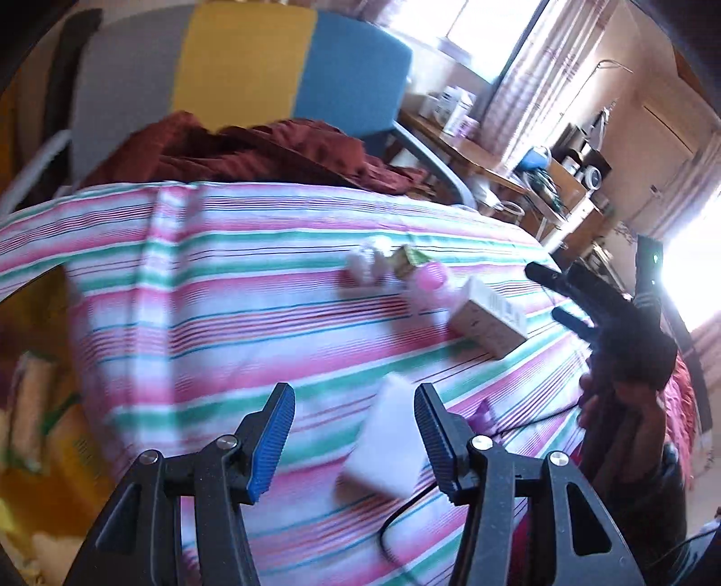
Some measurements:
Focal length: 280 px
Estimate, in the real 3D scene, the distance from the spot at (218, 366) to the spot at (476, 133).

65.4 inches

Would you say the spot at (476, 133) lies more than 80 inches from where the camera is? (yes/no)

no

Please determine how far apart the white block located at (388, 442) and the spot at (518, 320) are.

9.0 inches

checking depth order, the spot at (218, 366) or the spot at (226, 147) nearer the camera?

the spot at (218, 366)

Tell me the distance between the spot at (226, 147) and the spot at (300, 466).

19.6 inches

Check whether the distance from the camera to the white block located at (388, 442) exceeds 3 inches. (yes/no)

yes

